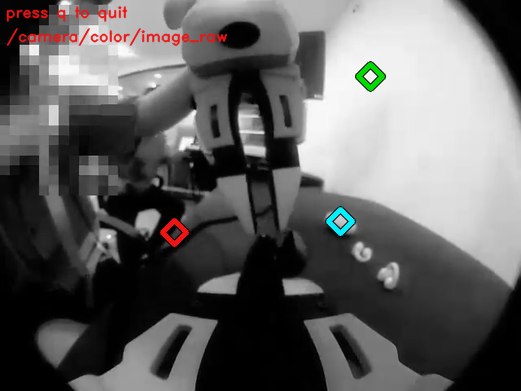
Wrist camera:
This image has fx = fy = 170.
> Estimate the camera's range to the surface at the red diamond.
The image puts the surface at the red diamond at a depth of 7.7 inches.
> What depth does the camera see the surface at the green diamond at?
Looking through the camera, the surface at the green diamond is about 27.1 inches away.
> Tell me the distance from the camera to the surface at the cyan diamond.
The surface at the cyan diamond is at a depth of 10.4 inches.
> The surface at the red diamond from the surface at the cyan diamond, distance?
The surface at the cyan diamond lies at a distance from the surface at the red diamond of about 9.9 inches.
